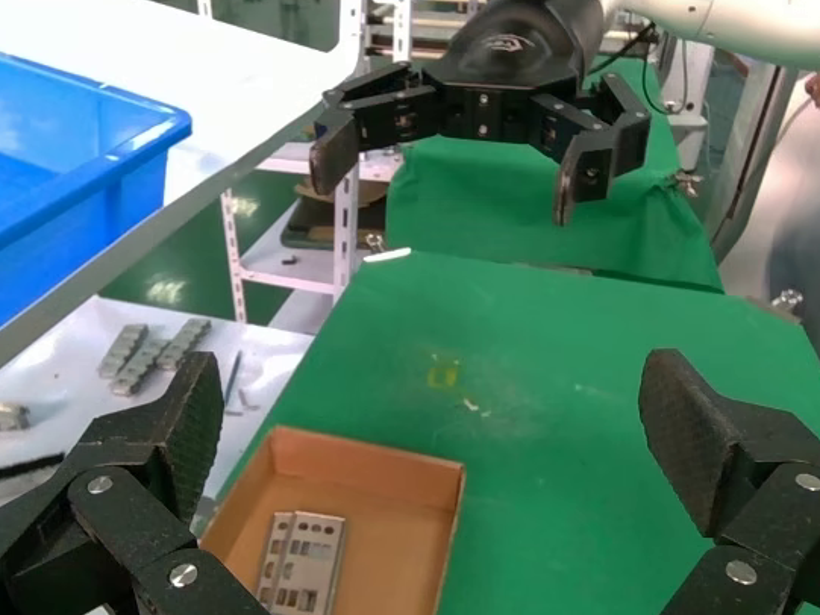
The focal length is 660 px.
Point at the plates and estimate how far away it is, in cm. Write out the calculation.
Location: (297, 571)
Endpoints: (260, 573), (333, 587)
Size in pixels = √((333 - 260)² + (587 - 573)²) = 74 px
Physical size ≈ 6.1 cm
Depth = focal length · physical size / size in pixels = 660 · 6.1 / 74 = 54.4 cm
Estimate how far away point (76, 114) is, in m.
0.441
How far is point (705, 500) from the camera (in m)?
0.127
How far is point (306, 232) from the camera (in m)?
1.951
